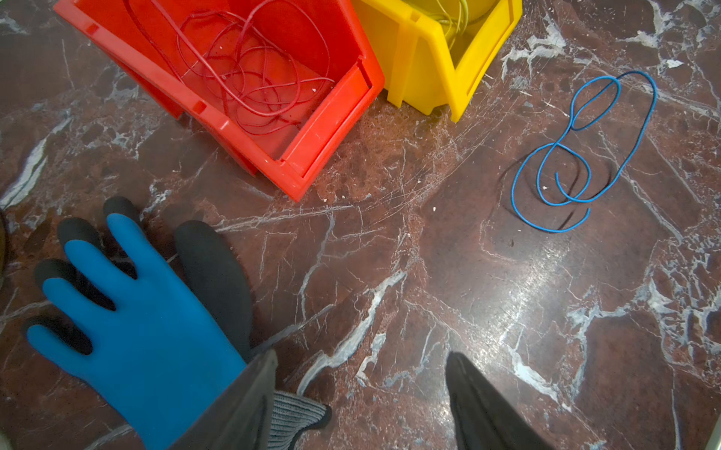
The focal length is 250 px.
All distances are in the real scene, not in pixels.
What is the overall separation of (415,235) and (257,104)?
18.0cm

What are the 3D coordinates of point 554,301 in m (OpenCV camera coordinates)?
(0.151, 0.057, 0.195)

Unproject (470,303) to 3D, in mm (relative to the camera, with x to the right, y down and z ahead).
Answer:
(86, 58, 194)

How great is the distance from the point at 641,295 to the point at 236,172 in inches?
13.43

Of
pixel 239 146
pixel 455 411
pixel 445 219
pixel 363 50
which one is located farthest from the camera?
pixel 445 219

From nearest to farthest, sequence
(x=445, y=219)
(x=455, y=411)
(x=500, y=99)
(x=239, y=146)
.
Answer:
(x=455, y=411) < (x=239, y=146) < (x=445, y=219) < (x=500, y=99)

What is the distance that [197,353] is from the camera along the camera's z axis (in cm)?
15.1

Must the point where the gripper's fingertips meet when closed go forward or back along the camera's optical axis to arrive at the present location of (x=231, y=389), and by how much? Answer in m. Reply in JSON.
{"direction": "back", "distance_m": 0.021}

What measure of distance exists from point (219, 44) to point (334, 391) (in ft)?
1.008

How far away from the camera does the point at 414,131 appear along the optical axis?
0.228 metres

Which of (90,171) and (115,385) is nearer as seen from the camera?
(115,385)

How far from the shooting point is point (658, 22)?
26.0cm

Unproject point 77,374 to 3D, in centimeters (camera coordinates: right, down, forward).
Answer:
(-18.3, 9.2, 16.4)

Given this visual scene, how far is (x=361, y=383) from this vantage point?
0.181m

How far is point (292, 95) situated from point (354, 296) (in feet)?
0.587

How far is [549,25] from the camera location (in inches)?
10.19

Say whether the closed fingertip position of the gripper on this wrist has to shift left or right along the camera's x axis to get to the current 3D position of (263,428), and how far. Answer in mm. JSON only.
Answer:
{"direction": "left", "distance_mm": 33}

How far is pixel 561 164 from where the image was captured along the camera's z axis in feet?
0.729

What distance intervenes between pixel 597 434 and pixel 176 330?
0.290 meters

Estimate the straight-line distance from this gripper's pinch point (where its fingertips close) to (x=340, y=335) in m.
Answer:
0.098

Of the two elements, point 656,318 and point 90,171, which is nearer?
point 656,318

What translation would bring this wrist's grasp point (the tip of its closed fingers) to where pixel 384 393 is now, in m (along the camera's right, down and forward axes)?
(0.018, 0.063, 0.084)

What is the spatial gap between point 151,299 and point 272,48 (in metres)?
0.227

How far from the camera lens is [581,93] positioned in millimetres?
240

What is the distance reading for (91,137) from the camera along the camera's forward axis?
22.4cm

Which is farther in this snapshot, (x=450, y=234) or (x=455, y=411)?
(x=450, y=234)

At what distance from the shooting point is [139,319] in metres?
0.165
